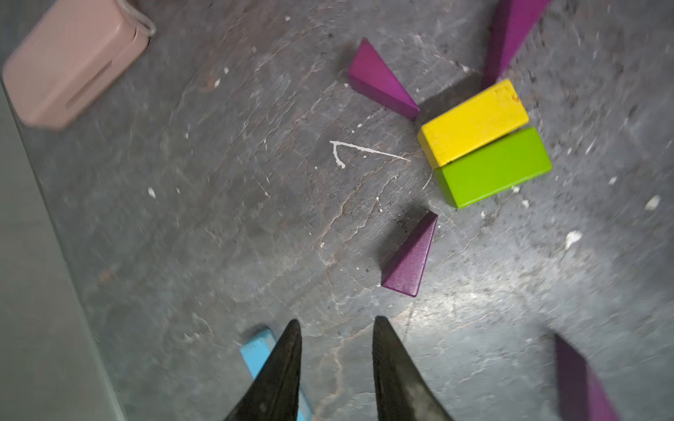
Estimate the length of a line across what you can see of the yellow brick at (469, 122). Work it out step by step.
True size ≈ 3.0 cm
Edge pixels: (460, 103), (482, 146)
Size in the image = √((482 - 460)² + (146 - 103)²) = 48 px
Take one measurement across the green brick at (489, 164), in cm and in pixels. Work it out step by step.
True size ≈ 3.0 cm
Edge pixels: (482, 147), (502, 191)
Size in the image = √((502 - 482)² + (191 - 147)²) = 48 px
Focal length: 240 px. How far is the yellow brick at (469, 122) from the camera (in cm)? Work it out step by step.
Distance = focal length × true size / size in the image = 240 × 3.0 / 48 = 15.0 cm
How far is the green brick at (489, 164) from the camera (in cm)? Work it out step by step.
Distance = focal length × true size / size in the image = 240 × 3.0 / 48 = 15.0 cm
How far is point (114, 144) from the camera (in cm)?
25.6
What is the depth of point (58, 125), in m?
0.263
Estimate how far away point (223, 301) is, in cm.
23.4
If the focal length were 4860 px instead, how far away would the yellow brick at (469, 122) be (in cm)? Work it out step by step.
Distance = focal length × true size / size in the image = 4860 × 3.0 / 48 = 303.8 cm
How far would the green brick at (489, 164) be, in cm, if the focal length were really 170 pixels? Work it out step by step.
Distance = focal length × true size / size in the image = 170 × 3.0 / 48 = 10.6 cm
